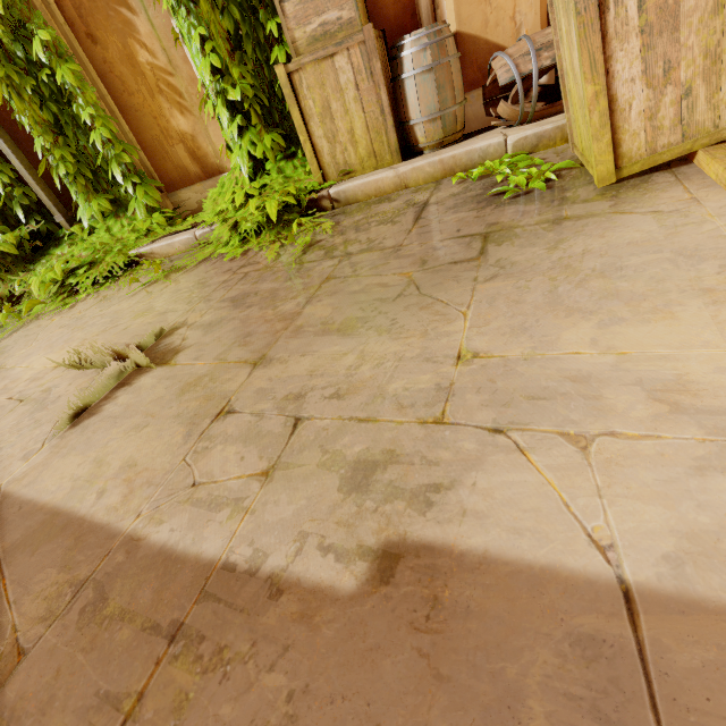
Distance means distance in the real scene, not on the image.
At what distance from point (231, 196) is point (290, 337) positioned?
2.92 meters

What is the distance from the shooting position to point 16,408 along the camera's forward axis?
200 centimetres

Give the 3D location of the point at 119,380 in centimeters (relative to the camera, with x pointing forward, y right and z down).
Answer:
(188, -126, 9)

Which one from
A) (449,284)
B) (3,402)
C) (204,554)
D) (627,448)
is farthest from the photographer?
(3,402)

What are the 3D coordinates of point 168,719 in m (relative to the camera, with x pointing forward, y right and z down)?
(0.68, -0.36, 0.66)

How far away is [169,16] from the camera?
135 inches

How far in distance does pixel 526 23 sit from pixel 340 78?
5.19 feet

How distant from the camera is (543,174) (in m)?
2.35

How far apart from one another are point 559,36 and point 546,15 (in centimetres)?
132

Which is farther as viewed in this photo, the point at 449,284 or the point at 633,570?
the point at 449,284

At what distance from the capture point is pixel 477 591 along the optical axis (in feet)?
2.25

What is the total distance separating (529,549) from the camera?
2.34 ft

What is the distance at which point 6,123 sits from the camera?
4.48 m

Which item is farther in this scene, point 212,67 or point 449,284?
point 212,67

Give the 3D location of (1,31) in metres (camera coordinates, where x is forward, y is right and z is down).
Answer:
(3.52, -3.51, -3.22)

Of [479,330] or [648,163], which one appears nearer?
[479,330]

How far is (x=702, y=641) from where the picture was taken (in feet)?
1.80

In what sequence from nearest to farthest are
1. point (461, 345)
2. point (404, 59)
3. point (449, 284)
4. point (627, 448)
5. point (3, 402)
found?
point (627, 448), point (461, 345), point (449, 284), point (3, 402), point (404, 59)

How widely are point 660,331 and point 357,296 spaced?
1.18 m

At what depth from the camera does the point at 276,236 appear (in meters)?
3.19

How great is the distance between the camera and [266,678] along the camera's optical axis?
68cm

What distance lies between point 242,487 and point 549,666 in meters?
0.82

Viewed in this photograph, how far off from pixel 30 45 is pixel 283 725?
19.0 ft
